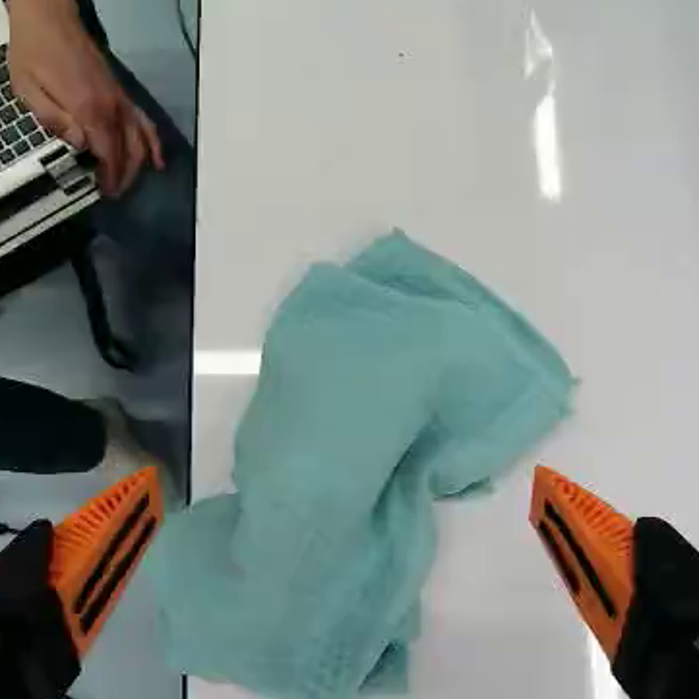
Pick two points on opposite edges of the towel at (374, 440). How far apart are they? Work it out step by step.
Real size: about 24.1 cm
Edges: (232, 681), (471, 278)
Size in pixels = sqrt((471 - 232)^2 + (681 - 278)^2) = 469 px
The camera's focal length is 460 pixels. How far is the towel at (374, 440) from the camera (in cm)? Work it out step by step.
Distance = focal length * real size / size in pixels = 460 * 24.1 / 469 = 23.6 cm
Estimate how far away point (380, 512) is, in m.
0.224
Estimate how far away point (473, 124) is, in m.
0.297
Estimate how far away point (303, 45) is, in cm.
31.1
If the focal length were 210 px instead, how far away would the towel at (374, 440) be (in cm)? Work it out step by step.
Distance = focal length * real size / size in pixels = 210 * 24.1 / 469 = 10.8 cm
